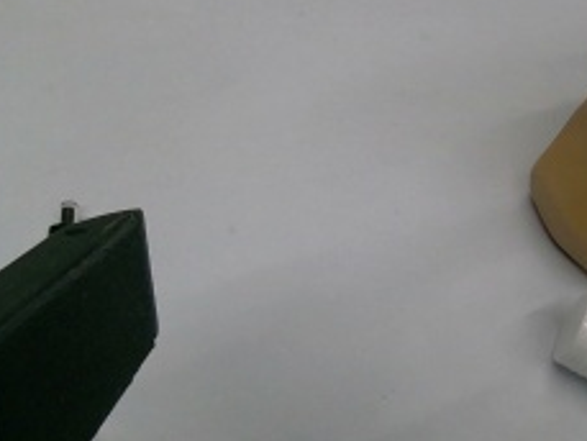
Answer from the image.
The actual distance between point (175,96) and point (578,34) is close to 21.9 cm.
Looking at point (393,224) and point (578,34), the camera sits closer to point (393,224).
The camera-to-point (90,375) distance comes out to 8.0 cm.
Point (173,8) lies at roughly 28.3 cm from the camera.
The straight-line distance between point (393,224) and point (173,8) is 16.0 cm.
